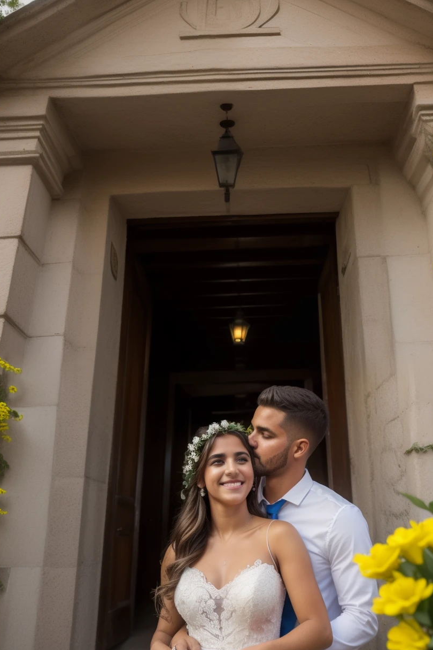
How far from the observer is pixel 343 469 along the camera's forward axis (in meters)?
4.77

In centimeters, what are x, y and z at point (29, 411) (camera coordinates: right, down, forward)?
(-136, 63, 400)

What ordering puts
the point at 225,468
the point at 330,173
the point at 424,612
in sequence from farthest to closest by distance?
1. the point at 330,173
2. the point at 225,468
3. the point at 424,612

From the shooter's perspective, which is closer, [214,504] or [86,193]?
[214,504]

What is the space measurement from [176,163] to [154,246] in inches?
44.0

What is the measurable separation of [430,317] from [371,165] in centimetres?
154

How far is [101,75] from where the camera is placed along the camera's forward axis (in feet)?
14.4

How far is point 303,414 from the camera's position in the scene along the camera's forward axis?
7.75 feet

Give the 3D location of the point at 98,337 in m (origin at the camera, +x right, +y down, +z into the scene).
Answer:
(-0.95, 0.11, 4.46)

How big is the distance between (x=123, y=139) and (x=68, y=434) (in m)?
2.56

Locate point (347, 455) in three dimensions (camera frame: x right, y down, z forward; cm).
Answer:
(114, 113, 476)

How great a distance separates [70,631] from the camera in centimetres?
358

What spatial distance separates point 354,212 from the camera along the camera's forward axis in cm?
471

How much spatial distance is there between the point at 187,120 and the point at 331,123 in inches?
46.8

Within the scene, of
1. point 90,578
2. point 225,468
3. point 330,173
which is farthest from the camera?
point 330,173

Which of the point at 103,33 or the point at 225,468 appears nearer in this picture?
the point at 225,468

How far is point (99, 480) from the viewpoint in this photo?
4.33m

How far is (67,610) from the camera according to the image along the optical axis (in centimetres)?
361

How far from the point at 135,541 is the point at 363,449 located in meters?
2.63

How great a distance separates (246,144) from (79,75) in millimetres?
1468

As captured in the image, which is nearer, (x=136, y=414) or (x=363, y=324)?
(x=363, y=324)

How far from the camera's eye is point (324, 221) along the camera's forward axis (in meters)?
5.46

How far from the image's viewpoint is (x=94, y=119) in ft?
15.2
